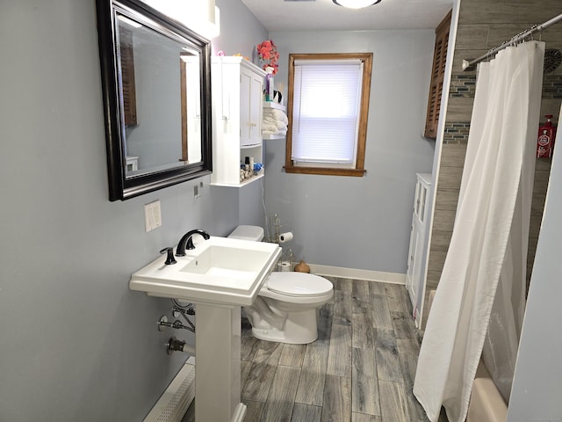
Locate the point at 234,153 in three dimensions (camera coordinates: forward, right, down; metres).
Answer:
(2.12, -0.27, -0.34)

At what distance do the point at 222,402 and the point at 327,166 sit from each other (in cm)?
238

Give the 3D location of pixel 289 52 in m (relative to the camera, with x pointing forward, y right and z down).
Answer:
(3.30, 0.08, -1.45)

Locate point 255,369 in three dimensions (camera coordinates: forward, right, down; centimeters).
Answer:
(224, -16, 99)

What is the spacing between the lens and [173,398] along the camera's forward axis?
5.96 feet

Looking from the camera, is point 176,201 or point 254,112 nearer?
point 176,201

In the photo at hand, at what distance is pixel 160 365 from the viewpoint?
5.82ft

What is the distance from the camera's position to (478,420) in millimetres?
1586

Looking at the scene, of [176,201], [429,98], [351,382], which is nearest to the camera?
[176,201]

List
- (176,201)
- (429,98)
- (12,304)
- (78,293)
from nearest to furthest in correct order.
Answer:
(12,304) < (78,293) < (176,201) < (429,98)

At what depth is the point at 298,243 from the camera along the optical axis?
370 cm

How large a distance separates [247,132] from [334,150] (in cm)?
141

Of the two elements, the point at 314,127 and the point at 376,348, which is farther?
the point at 314,127

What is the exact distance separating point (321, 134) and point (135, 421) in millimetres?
2685

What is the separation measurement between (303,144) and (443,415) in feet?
7.95

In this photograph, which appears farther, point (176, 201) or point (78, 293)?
point (176, 201)

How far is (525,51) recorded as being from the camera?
1535 mm

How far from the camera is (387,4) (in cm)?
251

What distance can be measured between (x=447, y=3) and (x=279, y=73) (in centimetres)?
147

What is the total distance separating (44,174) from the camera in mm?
1026

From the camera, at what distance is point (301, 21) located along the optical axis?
2.96 meters

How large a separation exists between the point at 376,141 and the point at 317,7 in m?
1.25

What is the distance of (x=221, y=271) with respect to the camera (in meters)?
1.94
